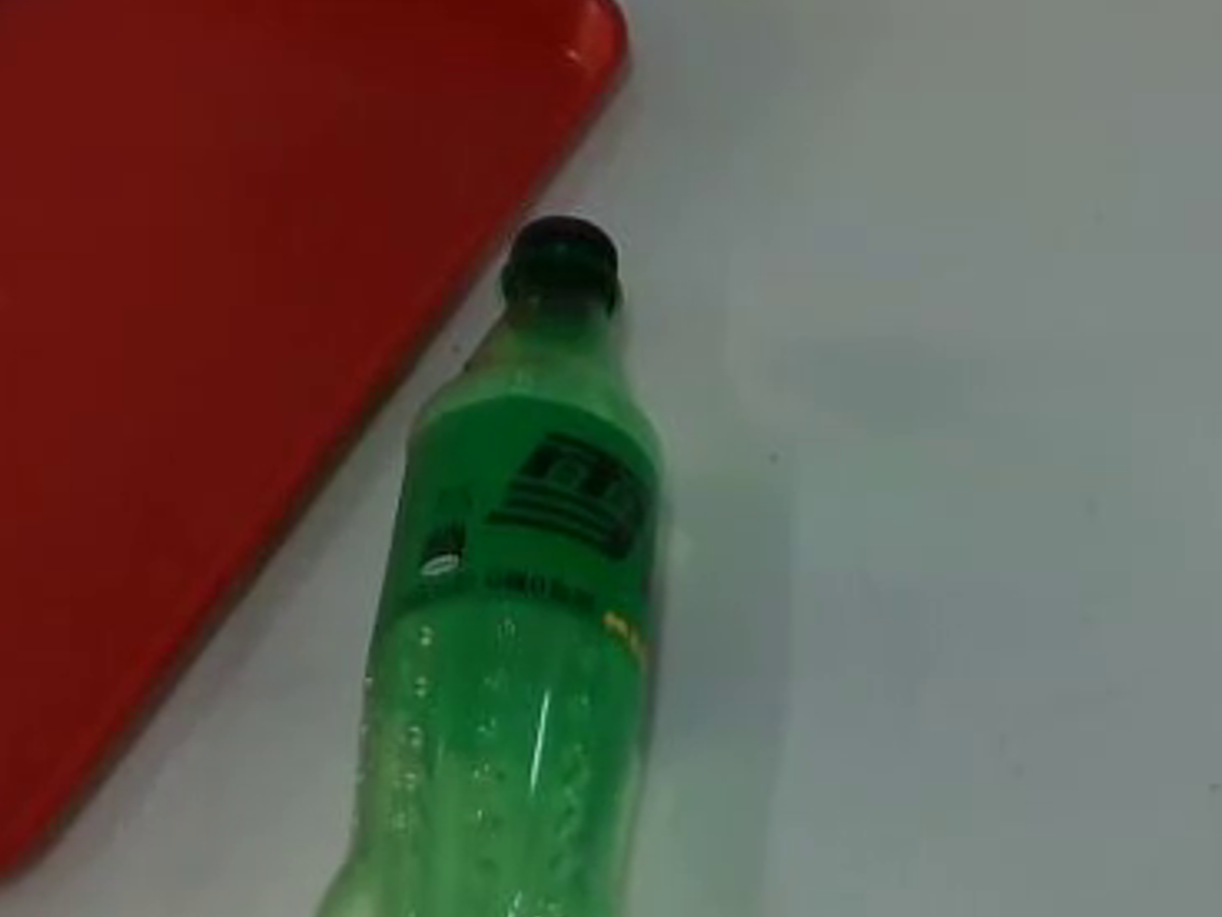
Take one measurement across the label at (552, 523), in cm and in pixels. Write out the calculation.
True span ≈ 5.6 cm
Edge pixels: (404, 503), (651, 538)
Apparent span = √((651 − 404)² + (538 − 503)²) = 249 px
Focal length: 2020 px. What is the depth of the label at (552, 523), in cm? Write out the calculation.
Depth = focal length × true span ÷ apparent span = 2020 × 5.6 ÷ 249 = 45.4 cm
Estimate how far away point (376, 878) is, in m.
0.406
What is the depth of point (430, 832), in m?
0.407
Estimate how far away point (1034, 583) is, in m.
0.503
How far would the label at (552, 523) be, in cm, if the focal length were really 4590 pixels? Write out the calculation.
Depth = focal length × true span ÷ apparent span = 4590 × 5.6 ÷ 249 = 103.2 cm
